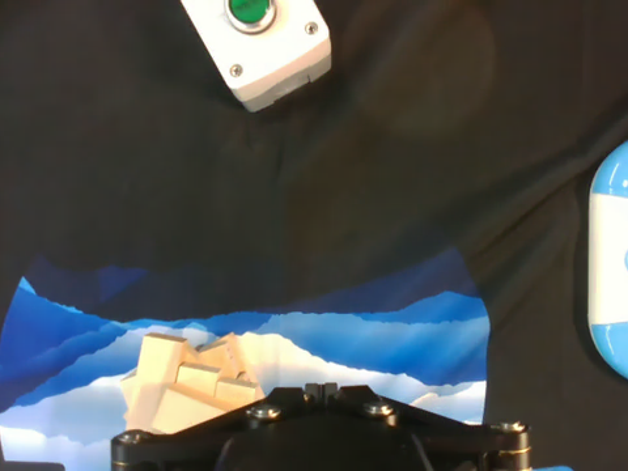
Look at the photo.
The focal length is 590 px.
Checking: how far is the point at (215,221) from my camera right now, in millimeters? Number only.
427

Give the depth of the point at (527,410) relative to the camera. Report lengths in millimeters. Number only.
413

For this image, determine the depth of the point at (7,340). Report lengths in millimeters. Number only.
436

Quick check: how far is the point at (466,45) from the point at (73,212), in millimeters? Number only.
305

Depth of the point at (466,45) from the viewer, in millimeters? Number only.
416

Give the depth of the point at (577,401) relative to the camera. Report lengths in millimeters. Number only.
411

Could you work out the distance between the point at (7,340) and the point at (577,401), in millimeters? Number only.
408

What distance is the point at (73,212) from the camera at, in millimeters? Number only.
433

